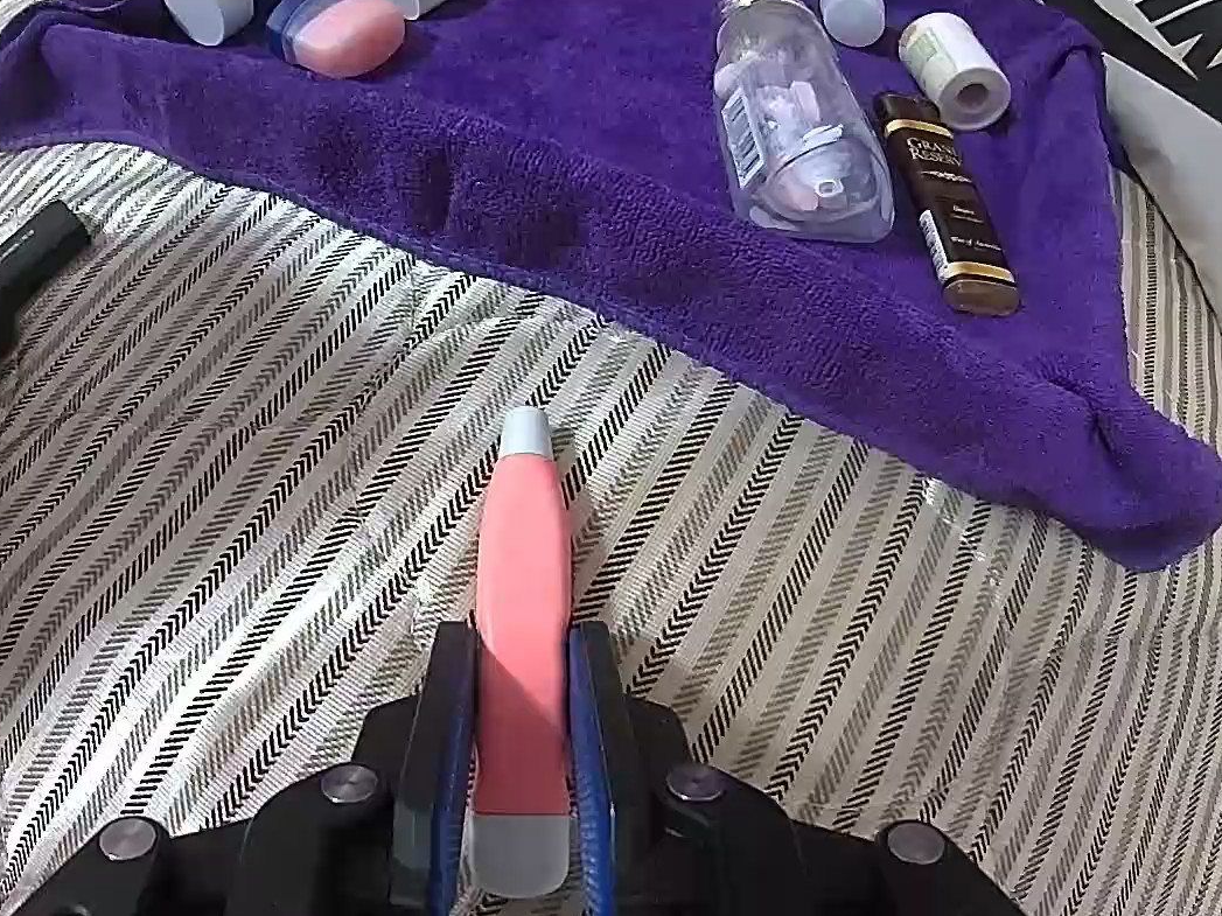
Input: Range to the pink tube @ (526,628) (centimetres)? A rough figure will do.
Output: Roughly 12 cm.
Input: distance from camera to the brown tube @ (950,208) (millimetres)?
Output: 154 mm.
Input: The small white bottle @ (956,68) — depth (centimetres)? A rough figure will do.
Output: Around 16 cm.
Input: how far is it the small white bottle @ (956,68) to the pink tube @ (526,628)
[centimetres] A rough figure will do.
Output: About 20 cm.
